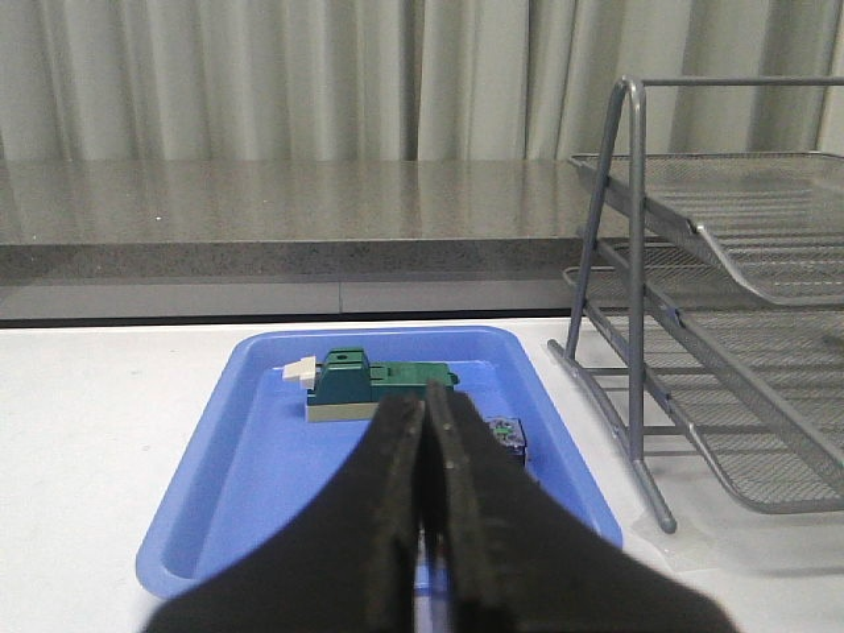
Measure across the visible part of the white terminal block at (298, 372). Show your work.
Physical span ≈ 2.8 cm
Opposite edges: (282, 372), (315, 372)
Span in pixels = 315 − 282 = 33 px
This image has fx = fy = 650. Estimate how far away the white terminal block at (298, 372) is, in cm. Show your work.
Distance from the camera = focal length × physical span ÷ span in pixels = 650 × 2.8 ÷ 33 = 55.2 cm
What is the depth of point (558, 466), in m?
0.431
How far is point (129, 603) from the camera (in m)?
0.354
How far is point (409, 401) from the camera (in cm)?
11.2
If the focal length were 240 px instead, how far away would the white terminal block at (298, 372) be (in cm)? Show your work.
Distance from the camera = focal length × physical span ÷ span in pixels = 240 × 2.8 ÷ 33 = 20.4 cm
